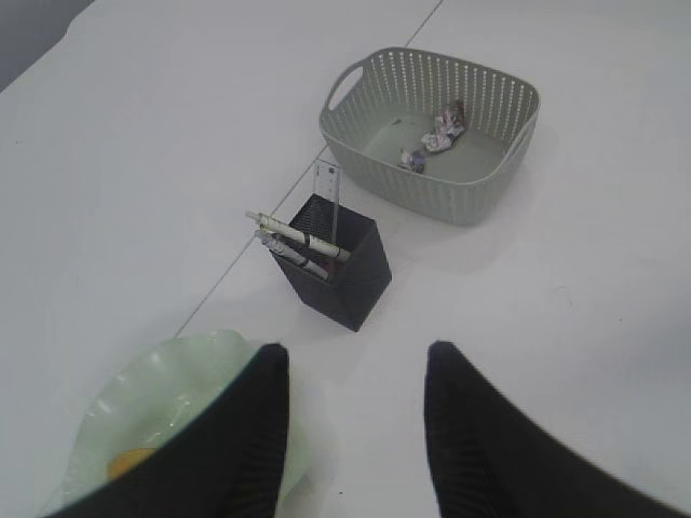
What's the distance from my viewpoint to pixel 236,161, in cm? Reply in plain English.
Relative to the camera, pixel 236,161 sits at a depth of 69.1cm.

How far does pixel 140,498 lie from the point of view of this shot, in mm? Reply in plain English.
The camera is separated from pixel 140,498 by 65mm.

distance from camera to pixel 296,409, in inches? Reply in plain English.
Seen from the camera, pixel 296,409 lies at a depth of 19.8in.

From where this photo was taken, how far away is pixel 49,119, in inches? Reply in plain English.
Pixel 49,119 is at a depth of 32.1in.

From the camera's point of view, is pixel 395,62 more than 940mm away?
Nope.

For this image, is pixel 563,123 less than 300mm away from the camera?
Nope.

